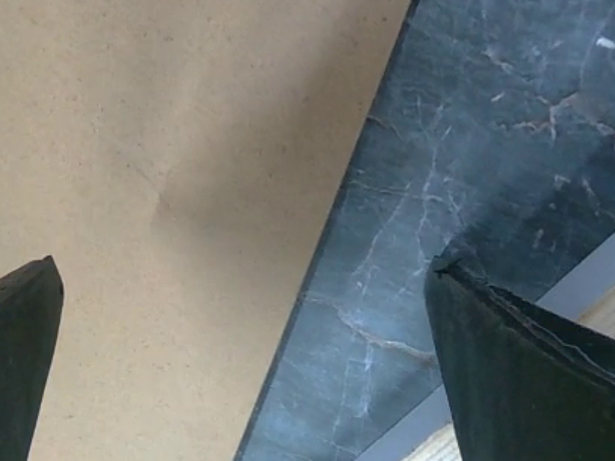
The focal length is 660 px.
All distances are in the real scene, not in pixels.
Please compute the straight-line distance between the spot at (195, 109) and the spot at (361, 422). Approximately 9.5 cm.
How far is the spot at (384, 124) from me, looking through this camera? Approximately 14.9 cm.
what is distance of the spot at (160, 14) to the camera Approximately 15.5 cm.
I want the depth gap: how far behind the spot at (523, 428) is the spot at (195, 109)? Approximately 5.9 cm.
Where along the depth axis is the spot at (431, 109), counting from the camera? Approximately 14.5 cm.
What distance separates the spot at (160, 14) from the spot at (523, 428)? Approximately 11.9 cm.
How far from the camera would you say the spot at (361, 422) is? Approximately 18.2 cm.
